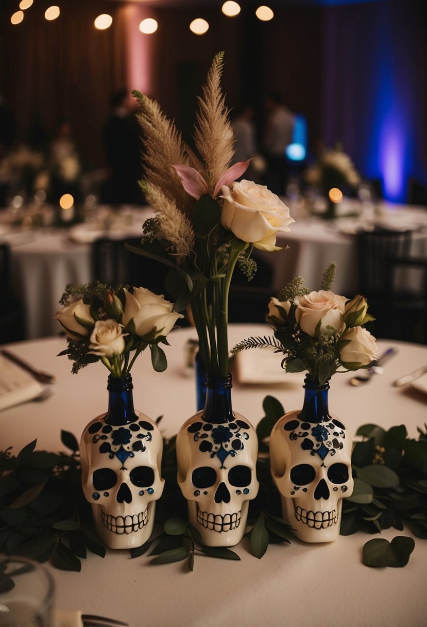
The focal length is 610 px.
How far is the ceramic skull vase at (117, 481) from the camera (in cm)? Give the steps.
Edges: (106, 413), (112, 549)
Physical size across the view: about 19.7 cm
Size in the image = sqrt((112 - 106)^2 + (549 - 413)^2) = 136 px
Depth = focal length * physical size / size in the image = 610 * 19.7 / 136 = 88.4 cm
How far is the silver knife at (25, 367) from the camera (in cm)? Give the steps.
Edges: (0, 352), (54, 383)
Physical size across the view: about 16.1 cm
Size in the image = sqrt((54 - 0)^2 + (383 - 352)^2) = 62 px
Depth = focal length * physical size / size in the image = 610 * 16.1 / 62 = 158.4 cm
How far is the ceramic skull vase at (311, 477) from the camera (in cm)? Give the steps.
Edges: (299, 412), (307, 543)
Physical size across the view: about 19.5 cm
Size in the image = sqrt((307 - 299)^2 + (543 - 412)^2) = 131 px
Depth = focal length * physical size / size in the image = 610 * 19.5 / 131 = 90.8 cm
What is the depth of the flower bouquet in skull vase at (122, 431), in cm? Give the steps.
Edges: (135, 287), (108, 548)
Physical size across the view: about 37.9 cm
Size in the image = sqrt((135 - 108)^2 + (548 - 287)^2) = 262 px
Depth = focal length * physical size / size in the image = 610 * 37.9 / 262 = 88.2 cm
